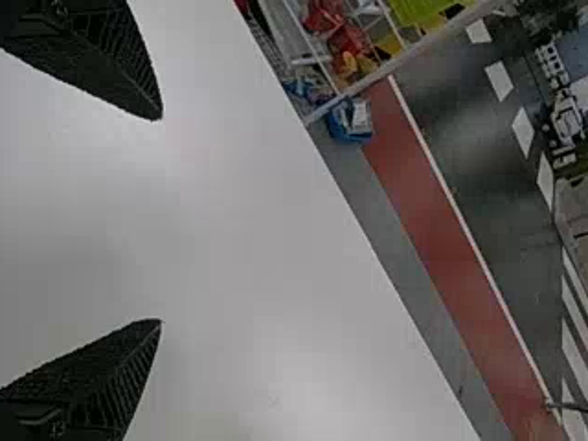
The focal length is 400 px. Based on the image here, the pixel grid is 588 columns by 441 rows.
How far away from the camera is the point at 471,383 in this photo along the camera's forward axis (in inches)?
92.43

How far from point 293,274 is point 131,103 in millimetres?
188

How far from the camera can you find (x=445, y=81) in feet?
12.450

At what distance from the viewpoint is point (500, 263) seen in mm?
3195

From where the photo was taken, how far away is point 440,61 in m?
3.882

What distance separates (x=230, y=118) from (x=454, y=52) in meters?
4.917

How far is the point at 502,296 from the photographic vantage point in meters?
2.991

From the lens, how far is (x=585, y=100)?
24.425 feet

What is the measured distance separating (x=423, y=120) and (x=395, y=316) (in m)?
2.918

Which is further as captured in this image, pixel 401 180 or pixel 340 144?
pixel 401 180

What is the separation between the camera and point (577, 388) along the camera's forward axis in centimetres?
350.5

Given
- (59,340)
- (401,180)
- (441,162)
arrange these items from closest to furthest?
(59,340) → (401,180) → (441,162)

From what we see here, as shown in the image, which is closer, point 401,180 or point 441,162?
point 401,180

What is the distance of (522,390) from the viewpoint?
2747mm

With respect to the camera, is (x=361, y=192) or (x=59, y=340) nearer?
(x=59, y=340)

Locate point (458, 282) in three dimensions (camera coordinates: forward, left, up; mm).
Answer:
(2626, -1117, -418)

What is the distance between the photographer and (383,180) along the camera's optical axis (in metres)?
2.377

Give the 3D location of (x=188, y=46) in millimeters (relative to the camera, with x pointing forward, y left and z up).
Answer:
(323, 84, 139)

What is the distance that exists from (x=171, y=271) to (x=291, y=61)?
152.4 cm

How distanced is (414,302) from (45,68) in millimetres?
2254

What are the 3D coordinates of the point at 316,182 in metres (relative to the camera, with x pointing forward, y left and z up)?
(0.385, -0.023, 0.036)

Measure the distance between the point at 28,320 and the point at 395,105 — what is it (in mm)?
2907

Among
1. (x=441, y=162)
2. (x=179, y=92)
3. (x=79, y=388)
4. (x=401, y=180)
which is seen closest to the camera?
(x=79, y=388)
